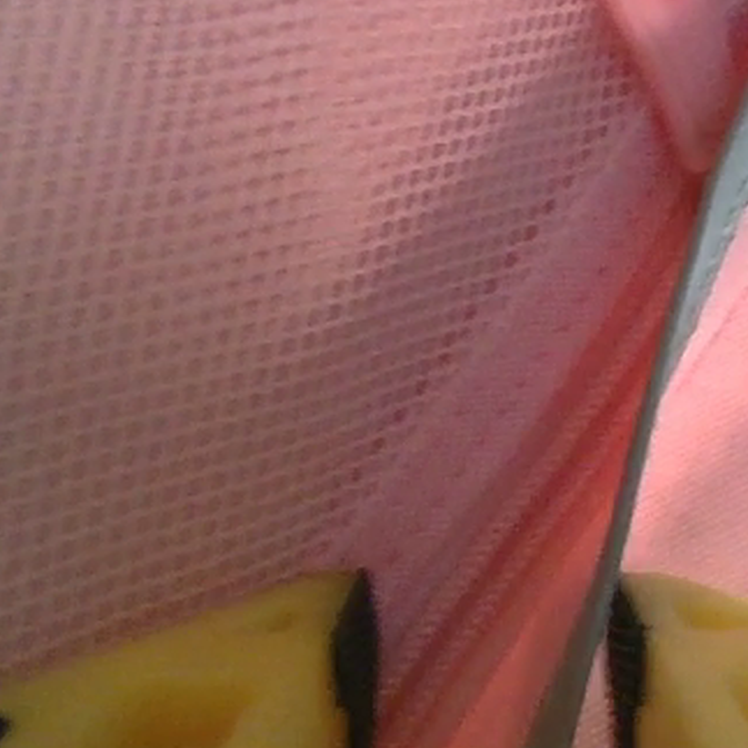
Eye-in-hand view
Q1. Sideways adjustment for the pink backpack at (216, 188)? (in meters) Answer in JSON. Use signs: + is right.
A1. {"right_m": -0.023}

Q2. how far away is the pink backpack at (216, 188) from the camera in this shot
(in meters) Answer in JSON.
A2. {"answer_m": 0.075}

